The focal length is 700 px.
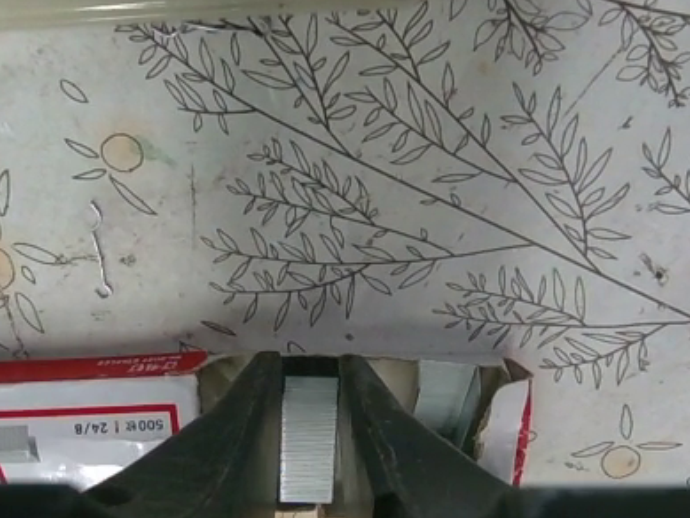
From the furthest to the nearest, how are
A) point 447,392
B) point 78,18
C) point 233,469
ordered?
point 447,392 → point 78,18 → point 233,469

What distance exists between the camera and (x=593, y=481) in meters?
0.166

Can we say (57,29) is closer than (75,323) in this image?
Yes

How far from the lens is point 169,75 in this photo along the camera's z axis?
0.132 m

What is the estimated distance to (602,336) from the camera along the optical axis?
15.2 centimetres

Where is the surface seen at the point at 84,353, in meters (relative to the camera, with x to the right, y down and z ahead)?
(-0.060, 0.022, 0.155)

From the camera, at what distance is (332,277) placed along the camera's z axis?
0.484ft

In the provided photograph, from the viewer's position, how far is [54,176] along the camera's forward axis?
14.0 centimetres

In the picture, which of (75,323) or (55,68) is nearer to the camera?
(55,68)

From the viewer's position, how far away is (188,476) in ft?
0.264

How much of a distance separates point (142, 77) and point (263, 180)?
0.099ft

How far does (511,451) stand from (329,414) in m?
0.041

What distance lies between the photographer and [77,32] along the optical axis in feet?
0.425

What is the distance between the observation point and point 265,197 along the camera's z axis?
0.463ft

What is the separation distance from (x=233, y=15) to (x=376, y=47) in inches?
1.05

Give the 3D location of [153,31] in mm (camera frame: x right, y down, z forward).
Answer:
(-36, -43, 130)

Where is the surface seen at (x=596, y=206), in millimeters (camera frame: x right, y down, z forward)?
(50, -10, 141)

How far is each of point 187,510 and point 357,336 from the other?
8.8cm

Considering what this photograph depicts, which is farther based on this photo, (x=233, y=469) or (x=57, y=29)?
(x=57, y=29)

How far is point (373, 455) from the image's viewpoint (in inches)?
3.51

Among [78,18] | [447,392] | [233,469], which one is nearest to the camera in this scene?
[233,469]

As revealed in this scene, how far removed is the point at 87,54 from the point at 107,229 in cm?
3.5

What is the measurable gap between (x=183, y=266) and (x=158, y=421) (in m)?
0.033
